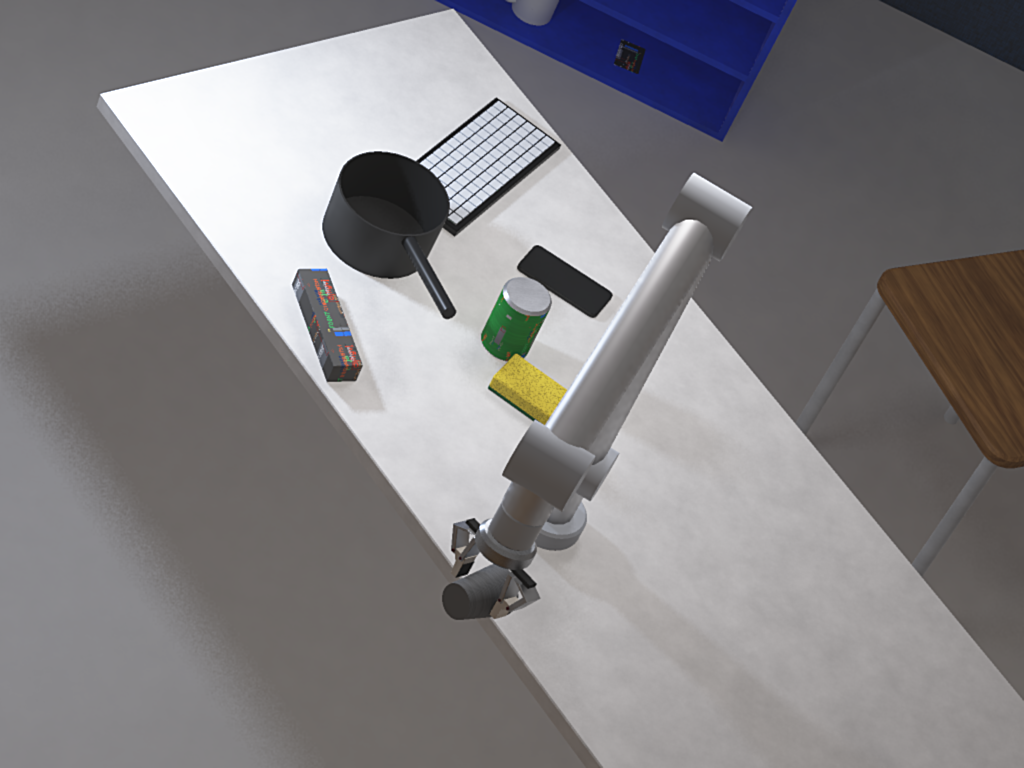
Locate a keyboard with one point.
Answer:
(486, 160)

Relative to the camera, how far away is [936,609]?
448.0cm

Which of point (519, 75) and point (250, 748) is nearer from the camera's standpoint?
point (250, 748)

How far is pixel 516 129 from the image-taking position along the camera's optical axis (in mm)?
4847

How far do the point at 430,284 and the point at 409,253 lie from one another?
8.0 cm

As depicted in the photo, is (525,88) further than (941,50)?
No

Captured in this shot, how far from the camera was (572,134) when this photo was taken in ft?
20.02

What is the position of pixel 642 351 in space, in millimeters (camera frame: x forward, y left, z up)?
(3758, -157, 39)

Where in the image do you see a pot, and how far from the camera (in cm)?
(388, 219), 463.4 cm

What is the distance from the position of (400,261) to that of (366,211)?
13.6 cm

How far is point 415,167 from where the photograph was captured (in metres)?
4.60

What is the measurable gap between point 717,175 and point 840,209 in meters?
0.26

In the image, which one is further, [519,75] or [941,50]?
[941,50]

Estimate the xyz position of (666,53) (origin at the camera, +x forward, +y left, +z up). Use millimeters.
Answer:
(6340, -314, 672)

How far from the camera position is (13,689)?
4.81 m

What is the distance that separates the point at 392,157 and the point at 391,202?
0.09 m

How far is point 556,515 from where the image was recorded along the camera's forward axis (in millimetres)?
4282

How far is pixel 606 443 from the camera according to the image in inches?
164.14

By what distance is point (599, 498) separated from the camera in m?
4.41
